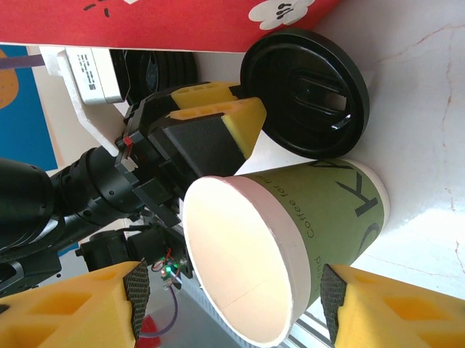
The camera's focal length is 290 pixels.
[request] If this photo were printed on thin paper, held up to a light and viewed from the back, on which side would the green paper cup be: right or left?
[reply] left
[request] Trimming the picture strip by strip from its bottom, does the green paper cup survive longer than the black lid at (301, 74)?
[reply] no
